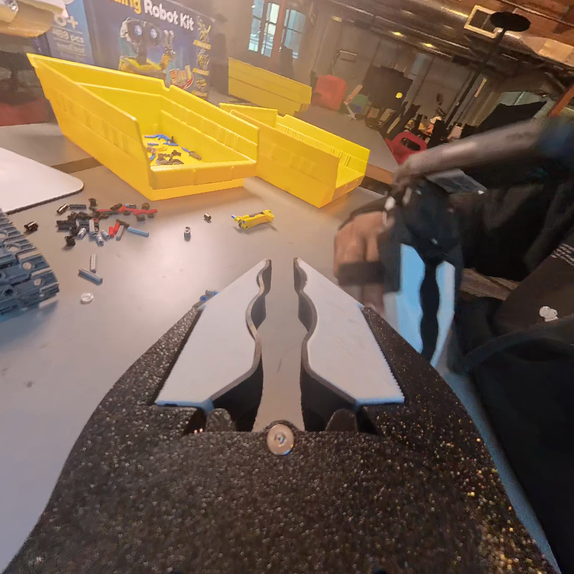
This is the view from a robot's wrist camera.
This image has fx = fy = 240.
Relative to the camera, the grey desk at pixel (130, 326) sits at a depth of 202 mm.
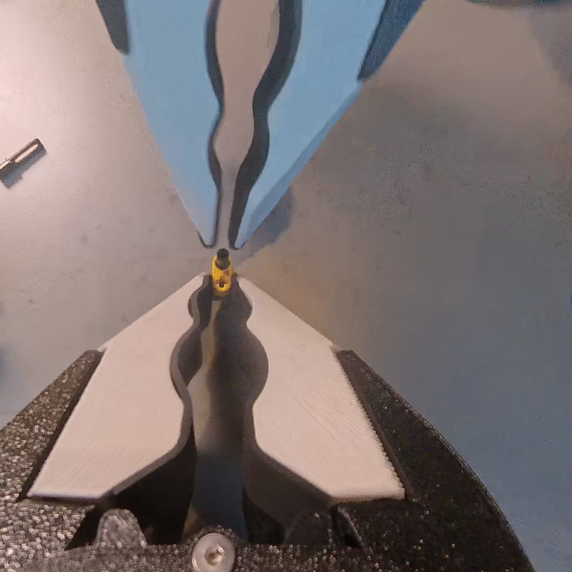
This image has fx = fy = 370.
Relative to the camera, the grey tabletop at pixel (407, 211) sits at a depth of 185 mm.
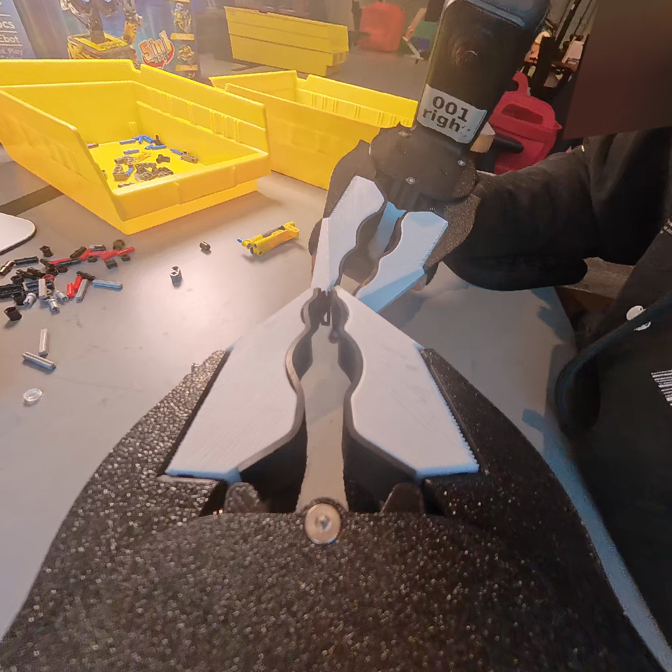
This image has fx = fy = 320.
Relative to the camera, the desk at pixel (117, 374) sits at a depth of 216 mm.
